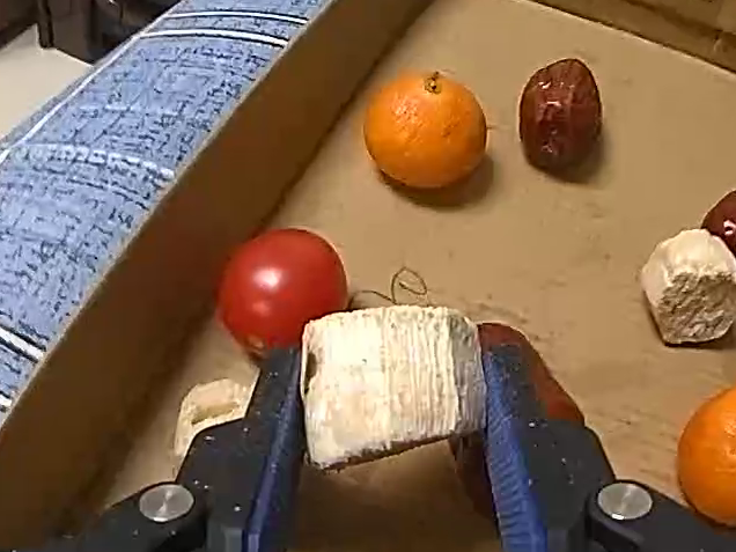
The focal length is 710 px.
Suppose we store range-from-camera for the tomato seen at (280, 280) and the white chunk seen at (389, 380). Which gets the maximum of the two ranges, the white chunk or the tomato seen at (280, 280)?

the tomato

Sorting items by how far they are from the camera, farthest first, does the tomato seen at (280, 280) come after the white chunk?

no

